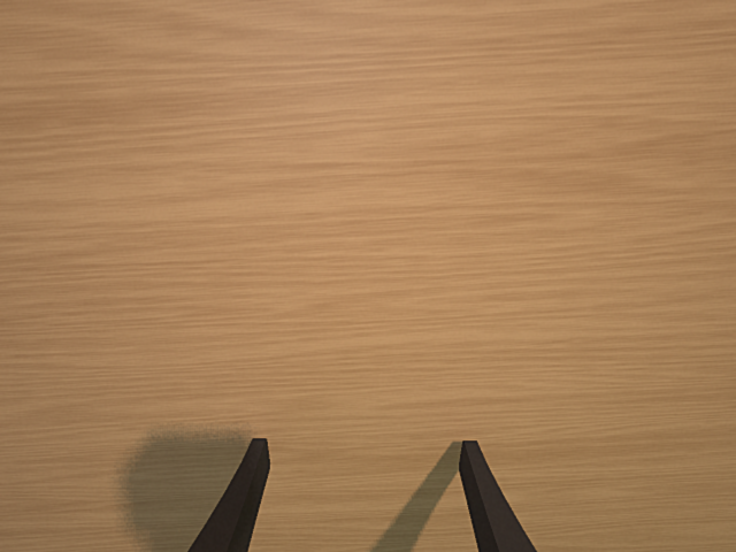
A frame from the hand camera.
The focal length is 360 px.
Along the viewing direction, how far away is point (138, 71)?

7.7 cm.

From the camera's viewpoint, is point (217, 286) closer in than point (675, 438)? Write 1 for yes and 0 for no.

1

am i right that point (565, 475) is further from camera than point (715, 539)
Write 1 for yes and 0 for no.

0

